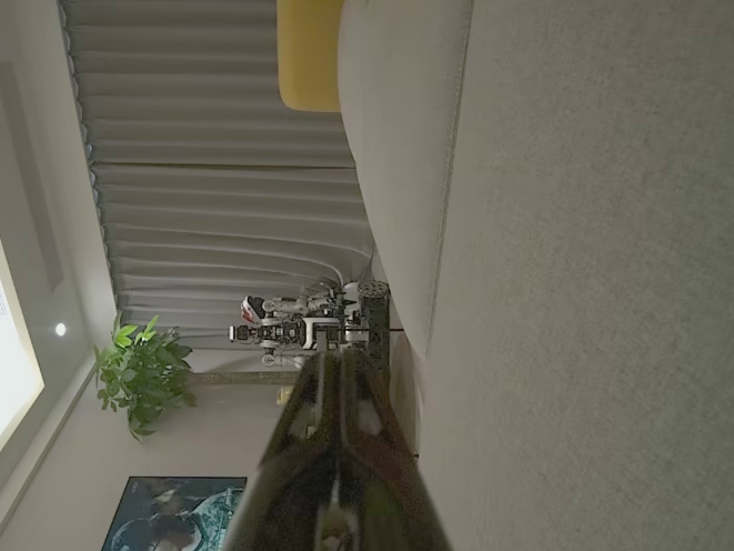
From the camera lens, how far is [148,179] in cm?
376.9

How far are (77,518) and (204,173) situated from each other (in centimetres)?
230.9

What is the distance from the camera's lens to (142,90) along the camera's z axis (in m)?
3.494

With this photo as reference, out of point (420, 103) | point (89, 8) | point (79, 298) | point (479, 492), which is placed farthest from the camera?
point (79, 298)

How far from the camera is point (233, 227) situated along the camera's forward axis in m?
3.969

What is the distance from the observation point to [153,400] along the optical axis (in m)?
3.721

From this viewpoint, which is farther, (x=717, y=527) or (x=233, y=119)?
(x=233, y=119)

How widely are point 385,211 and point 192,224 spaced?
3.301 meters

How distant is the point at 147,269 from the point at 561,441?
422.4 cm

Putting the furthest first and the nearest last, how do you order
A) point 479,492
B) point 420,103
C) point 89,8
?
point 89,8 → point 420,103 → point 479,492

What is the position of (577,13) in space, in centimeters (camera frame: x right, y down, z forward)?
(8.9, -11.1, 23.5)

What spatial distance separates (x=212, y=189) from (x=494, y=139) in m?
3.726

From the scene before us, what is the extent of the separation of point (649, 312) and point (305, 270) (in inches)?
157.36

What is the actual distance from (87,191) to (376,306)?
2232mm

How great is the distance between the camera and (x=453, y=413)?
0.428 m

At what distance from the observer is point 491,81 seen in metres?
0.347

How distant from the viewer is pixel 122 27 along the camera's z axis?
3.300m

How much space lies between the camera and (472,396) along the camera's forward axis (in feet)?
1.228

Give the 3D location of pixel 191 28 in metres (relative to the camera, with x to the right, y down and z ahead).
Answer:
(-1.096, -1.548, 3.338)

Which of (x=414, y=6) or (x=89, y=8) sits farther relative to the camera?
(x=89, y=8)

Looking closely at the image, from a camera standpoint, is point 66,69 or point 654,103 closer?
point 654,103

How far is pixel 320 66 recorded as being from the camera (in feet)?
8.558

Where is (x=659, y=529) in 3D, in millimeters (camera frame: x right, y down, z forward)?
(99, 86, 191)
